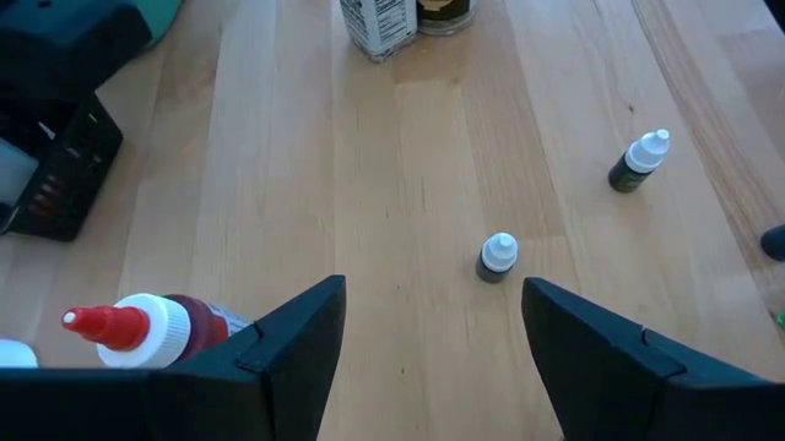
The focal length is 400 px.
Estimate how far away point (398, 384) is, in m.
0.215
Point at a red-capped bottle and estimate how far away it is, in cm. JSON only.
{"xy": [149, 331], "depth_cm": 14.0}
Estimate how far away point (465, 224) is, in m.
0.247
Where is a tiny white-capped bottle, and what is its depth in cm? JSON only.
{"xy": [644, 154], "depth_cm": 21.5}
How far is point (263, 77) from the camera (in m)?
0.309
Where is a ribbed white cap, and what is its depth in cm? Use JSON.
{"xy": [499, 249], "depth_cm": 19.8}
